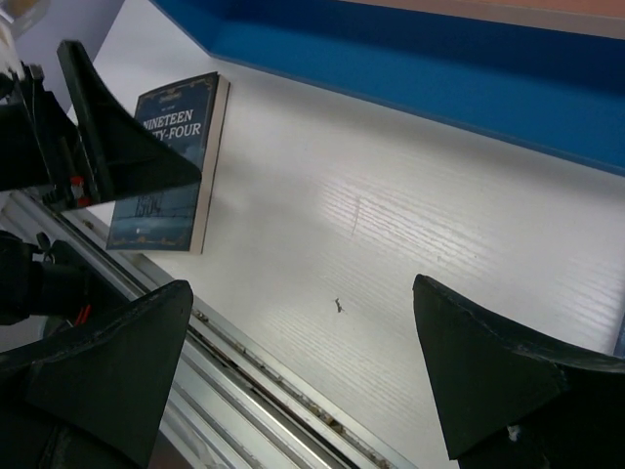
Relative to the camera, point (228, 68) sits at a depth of 463 millimetres.
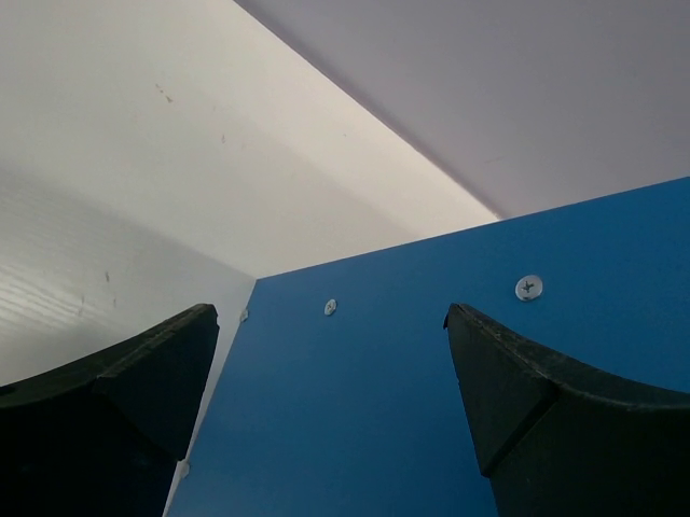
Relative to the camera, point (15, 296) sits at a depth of 276 millimetres.
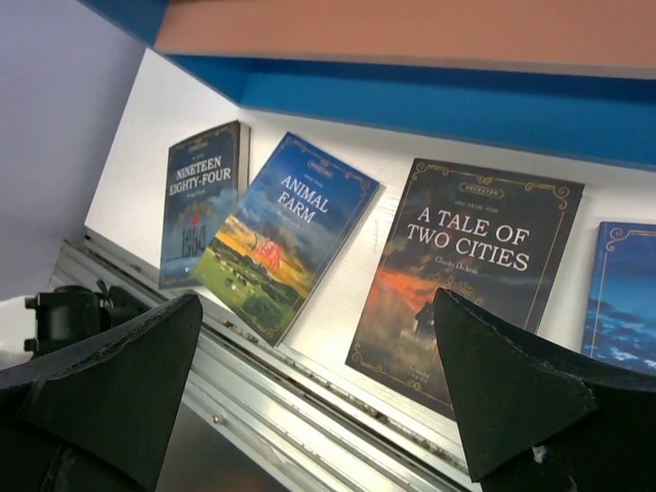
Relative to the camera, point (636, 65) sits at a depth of 201 millimetres.
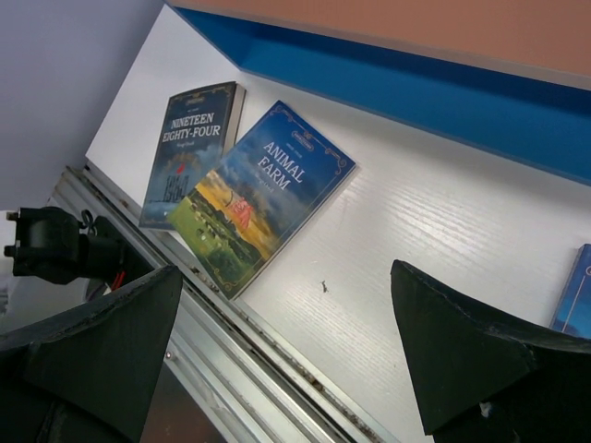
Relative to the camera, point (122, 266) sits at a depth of 540 millimetres.
